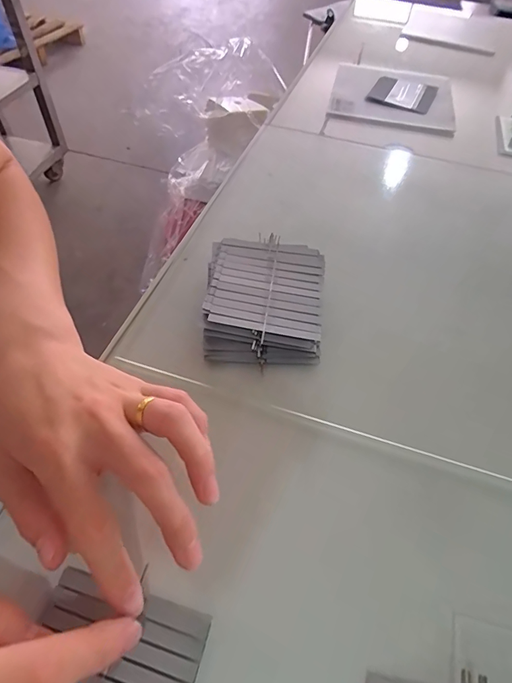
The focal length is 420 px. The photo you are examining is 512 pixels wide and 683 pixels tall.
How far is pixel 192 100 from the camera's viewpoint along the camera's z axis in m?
0.792

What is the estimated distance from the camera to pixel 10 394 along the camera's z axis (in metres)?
0.228

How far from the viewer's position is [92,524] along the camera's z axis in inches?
7.92

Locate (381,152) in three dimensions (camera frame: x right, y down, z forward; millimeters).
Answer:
(145, -220, 463)

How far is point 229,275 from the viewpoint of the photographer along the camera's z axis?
12.27 inches

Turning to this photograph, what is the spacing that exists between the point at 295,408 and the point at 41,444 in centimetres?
14.5

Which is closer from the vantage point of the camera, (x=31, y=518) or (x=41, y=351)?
(x=31, y=518)

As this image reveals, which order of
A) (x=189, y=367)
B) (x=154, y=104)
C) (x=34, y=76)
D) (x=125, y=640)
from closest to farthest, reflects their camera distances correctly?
1. (x=125, y=640)
2. (x=189, y=367)
3. (x=154, y=104)
4. (x=34, y=76)

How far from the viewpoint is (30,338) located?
0.249 metres

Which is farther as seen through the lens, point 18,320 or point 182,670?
point 18,320

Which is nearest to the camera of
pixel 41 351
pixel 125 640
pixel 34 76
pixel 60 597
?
pixel 125 640

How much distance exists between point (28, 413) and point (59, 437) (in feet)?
0.085

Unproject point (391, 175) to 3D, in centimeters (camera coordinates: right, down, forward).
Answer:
(16.8, -20.7, 49.6)

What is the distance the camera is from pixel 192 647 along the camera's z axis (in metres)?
0.208

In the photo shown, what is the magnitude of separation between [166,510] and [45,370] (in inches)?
4.02

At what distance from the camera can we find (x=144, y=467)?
19.9 centimetres

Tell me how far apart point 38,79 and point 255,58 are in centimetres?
102.7

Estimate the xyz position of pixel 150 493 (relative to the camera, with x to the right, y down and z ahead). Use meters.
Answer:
(-0.048, 0.068, 0.199)

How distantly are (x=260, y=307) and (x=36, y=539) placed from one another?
0.596 ft

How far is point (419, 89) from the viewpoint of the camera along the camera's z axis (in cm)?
53.6

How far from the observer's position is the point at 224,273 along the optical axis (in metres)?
0.312

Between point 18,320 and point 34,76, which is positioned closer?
point 18,320

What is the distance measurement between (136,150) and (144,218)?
77.4 cm
